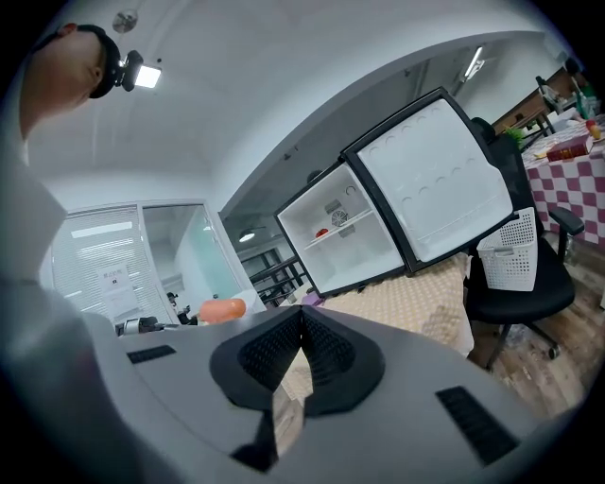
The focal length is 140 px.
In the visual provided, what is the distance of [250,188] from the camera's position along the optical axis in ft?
5.751

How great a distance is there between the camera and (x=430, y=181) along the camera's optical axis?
11.07 inches

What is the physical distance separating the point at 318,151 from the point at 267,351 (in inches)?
127.85

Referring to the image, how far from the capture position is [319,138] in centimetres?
232.6

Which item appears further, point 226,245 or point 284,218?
point 226,245

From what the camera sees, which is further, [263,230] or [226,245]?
[263,230]

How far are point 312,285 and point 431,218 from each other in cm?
48.9

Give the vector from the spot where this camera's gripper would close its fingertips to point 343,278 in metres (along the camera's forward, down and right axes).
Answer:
(0.445, 0.104, 0.166)

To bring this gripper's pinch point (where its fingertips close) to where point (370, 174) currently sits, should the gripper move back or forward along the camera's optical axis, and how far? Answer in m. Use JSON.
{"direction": "forward", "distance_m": 0.245}

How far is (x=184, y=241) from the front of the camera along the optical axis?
173.0 centimetres

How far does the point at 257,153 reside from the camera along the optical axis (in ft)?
4.663

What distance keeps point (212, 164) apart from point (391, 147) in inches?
94.96

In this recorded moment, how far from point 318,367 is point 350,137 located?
132.58 inches

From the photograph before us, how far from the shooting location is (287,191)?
11.977 feet

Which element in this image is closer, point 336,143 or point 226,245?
point 226,245

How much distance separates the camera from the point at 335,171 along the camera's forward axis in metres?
0.446

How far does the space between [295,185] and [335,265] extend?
321.2 cm

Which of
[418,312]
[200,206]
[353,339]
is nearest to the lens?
[353,339]

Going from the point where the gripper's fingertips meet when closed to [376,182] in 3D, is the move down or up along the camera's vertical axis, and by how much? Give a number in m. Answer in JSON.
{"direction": "up", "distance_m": 0.208}

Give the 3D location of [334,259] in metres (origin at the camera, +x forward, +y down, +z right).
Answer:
(0.718, 0.103, 0.154)

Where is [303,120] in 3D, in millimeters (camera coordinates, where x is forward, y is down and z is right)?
(1126, -1129, -1)

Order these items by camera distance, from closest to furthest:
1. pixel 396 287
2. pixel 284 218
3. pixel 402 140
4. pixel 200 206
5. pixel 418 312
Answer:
pixel 418 312 < pixel 402 140 < pixel 396 287 < pixel 284 218 < pixel 200 206

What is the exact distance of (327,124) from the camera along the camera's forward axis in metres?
2.028

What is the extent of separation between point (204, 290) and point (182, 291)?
31.8 cm

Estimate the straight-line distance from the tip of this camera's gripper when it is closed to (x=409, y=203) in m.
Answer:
0.388

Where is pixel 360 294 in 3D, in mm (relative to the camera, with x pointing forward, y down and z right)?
(465, 194, 199)

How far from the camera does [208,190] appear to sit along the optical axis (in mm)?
1851
